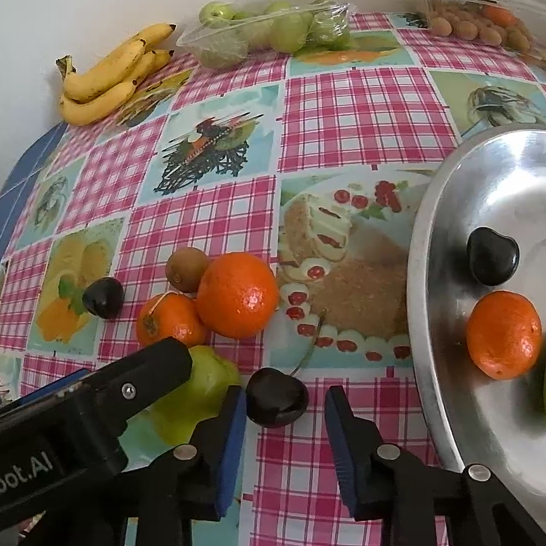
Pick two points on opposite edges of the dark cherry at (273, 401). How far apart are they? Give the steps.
True size ≈ 2.4 cm
Endpoints: (263, 426), (286, 374)
Apparent size = √((286 − 263)² + (426 − 374)²) = 57 px
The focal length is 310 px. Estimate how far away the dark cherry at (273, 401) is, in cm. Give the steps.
Depth = focal length × true size ÷ apparent size = 310 × 2.4 ÷ 57 = 13.1 cm
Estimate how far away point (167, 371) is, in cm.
10.5
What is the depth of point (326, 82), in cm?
20.2
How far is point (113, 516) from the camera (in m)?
0.06
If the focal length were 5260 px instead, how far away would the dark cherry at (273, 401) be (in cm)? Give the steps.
Depth = focal length × true size ÷ apparent size = 5260 × 2.4 ÷ 57 = 221.5 cm
